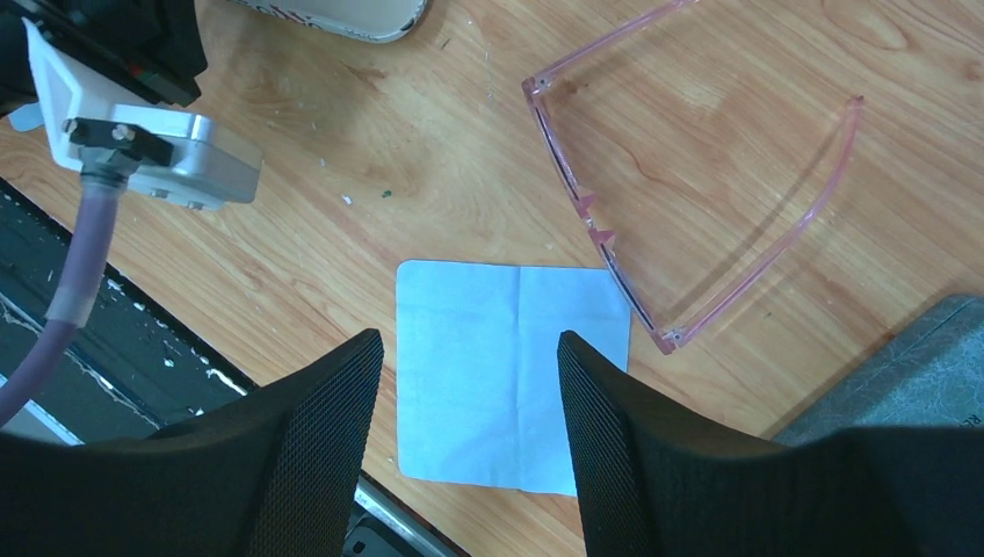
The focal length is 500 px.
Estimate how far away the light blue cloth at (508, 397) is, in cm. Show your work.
Actual size ≈ 13.6 cm
Endpoints: (504, 488), (515, 266)
Size in the image = sqrt((515 - 504)^2 + (488 - 266)^2) = 222 px
Depth = focal length * actual size / size in the image = 500 * 13.6 / 222 = 30.6 cm
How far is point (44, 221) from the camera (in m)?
0.338
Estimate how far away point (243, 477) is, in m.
0.066
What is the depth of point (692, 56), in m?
0.248
